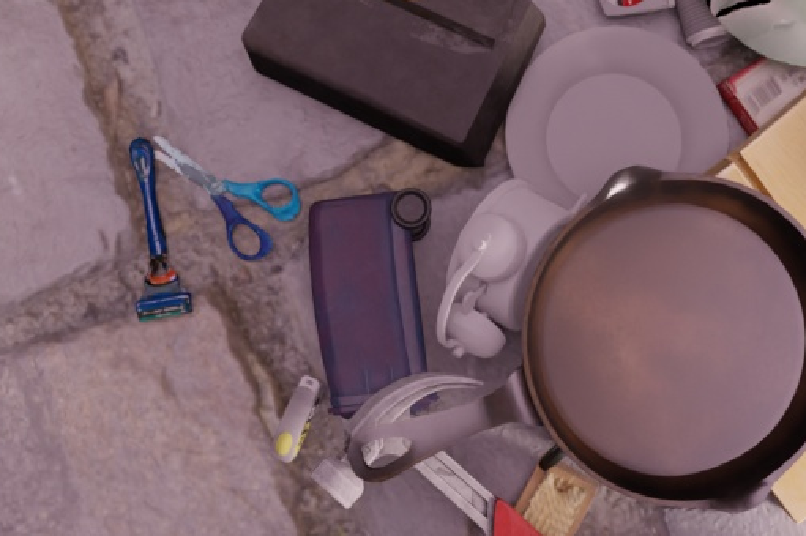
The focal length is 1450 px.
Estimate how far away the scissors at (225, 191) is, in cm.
110.9
